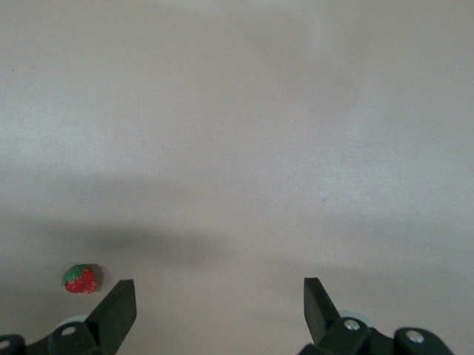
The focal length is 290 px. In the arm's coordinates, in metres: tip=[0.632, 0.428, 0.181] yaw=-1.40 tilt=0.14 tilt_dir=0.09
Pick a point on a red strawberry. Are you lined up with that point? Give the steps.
Red strawberry: pixel (78, 279)
Where the gripper would land: (226, 232)
Error right in the image ≈ -0.164 m
Error up in the image ≈ -0.046 m
Image right, in the arm's axes = (cos(yaw), sin(yaw)) = (cos(-1.40), sin(-1.40)) = (0.170, -0.985)
Image up, in the arm's axes = (-sin(yaw), cos(yaw)) = (0.985, 0.170)
Move = error right × image right + error up × image up = -0.164 × (0.170, -0.985) + (-0.046) × (0.985, 0.170) = (-0.073, 0.154) m
New position = tip + move = (0.632, 0.428) + (-0.073, 0.154) = (0.559, 0.582) m
Distance to move = √((-0.073)² + 0.154²) = 0.170 m
Lined up (within 0.02 m)? 0.170 ≥ 0.02, so no
